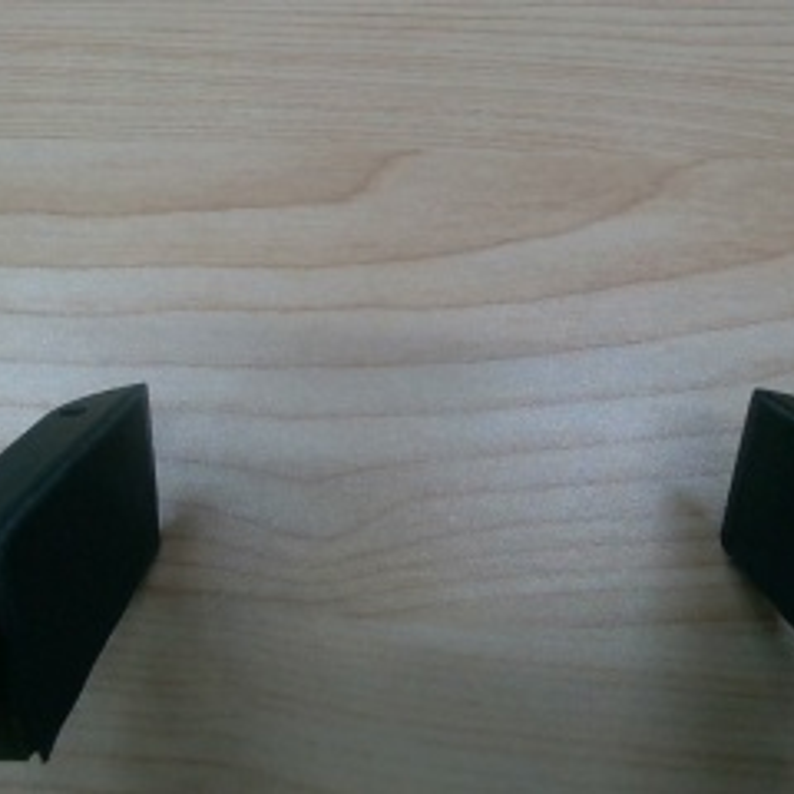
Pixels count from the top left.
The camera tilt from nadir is 27°.
